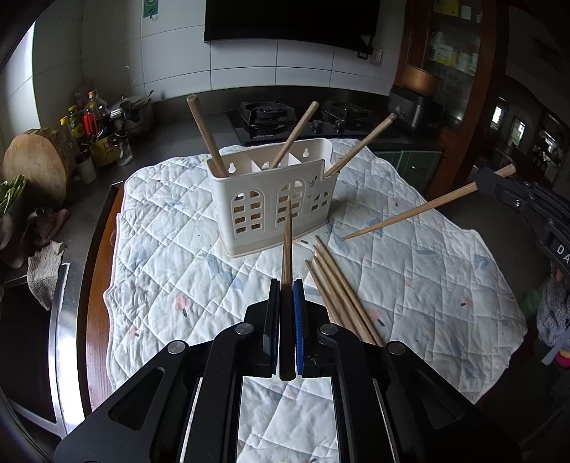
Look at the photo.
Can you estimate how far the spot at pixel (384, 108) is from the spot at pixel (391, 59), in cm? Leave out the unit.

38.0

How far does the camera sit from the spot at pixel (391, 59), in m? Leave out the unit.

0.994

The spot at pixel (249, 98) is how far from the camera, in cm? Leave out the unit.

95.6

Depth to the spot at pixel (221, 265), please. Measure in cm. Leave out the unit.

32.4

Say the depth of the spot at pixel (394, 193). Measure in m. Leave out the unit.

0.500

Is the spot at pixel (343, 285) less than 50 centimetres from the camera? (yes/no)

yes

